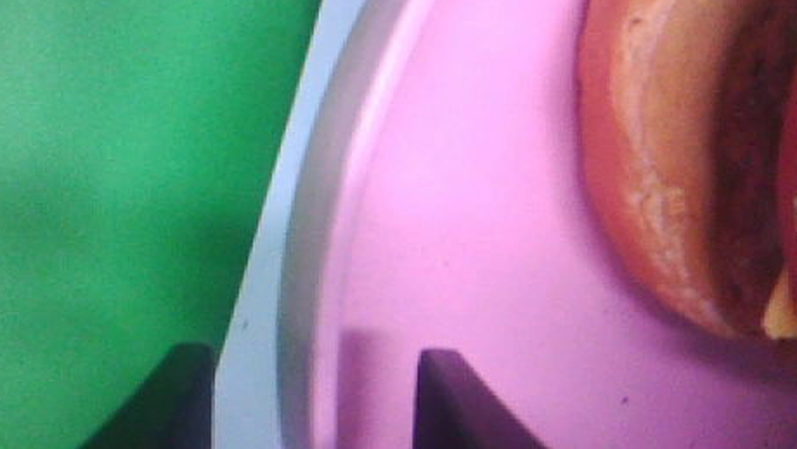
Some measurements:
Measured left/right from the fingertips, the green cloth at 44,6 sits 53 millimeters left.
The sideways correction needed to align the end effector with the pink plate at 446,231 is 23 millimeters right.
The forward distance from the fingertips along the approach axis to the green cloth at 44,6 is 69 millimeters.
